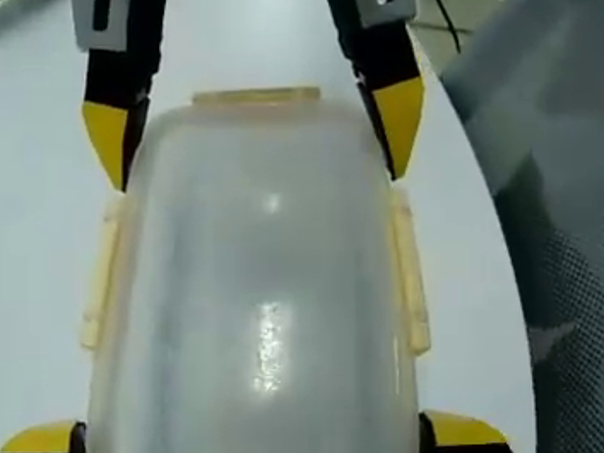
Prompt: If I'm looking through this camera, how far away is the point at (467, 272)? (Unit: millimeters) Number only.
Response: 204

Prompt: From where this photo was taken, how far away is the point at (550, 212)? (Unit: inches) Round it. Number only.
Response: 9

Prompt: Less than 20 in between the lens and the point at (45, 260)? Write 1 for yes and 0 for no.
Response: 1

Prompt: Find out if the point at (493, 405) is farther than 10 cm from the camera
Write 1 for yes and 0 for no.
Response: 1

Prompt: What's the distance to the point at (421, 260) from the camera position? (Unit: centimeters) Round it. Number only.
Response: 21

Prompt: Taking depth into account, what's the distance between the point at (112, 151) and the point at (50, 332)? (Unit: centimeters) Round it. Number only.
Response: 12

